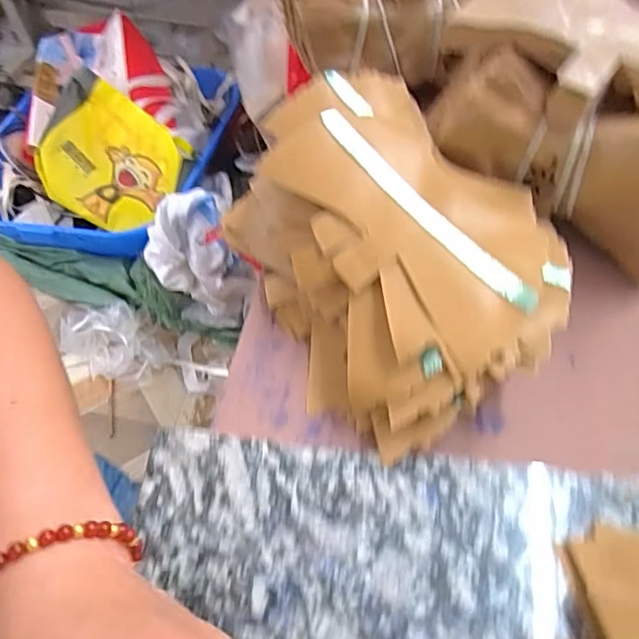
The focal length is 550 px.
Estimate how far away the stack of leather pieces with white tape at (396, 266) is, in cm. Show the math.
Endpoints: (268, 116), (481, 400)
Physical size ≈ 20.5 cm
Apparent size = √((481 − 268)² + (400 − 116)²) = 355 px
Depth = focal length × physical size ÷ apparent size = 550 × 20.5 ÷ 355 = 31.8 cm
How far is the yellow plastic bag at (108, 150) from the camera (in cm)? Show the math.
Endpoints: (56, 105), (174, 191)
Physical size ≈ 31.3 cm
Apparent size = √((174 − 56)² + (191 − 105)²) = 146 px
Depth = focal length × physical size ÷ apparent size = 550 × 31.3 ÷ 146 = 117.9 cm
